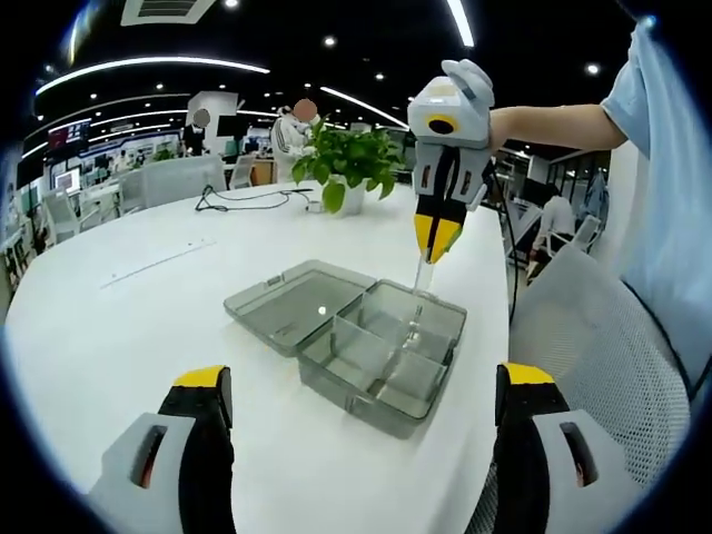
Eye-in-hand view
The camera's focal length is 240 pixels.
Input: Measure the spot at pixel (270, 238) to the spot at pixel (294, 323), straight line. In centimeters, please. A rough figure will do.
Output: 31 centimeters
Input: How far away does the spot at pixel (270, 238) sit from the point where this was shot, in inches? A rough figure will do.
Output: 19 inches
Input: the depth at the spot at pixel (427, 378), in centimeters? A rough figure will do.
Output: 18 centimeters
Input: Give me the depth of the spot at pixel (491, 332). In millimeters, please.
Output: 286 millimeters
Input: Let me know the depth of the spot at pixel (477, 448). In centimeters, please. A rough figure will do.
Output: 14 centimeters
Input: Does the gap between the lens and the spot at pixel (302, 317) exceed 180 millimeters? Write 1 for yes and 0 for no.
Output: 1
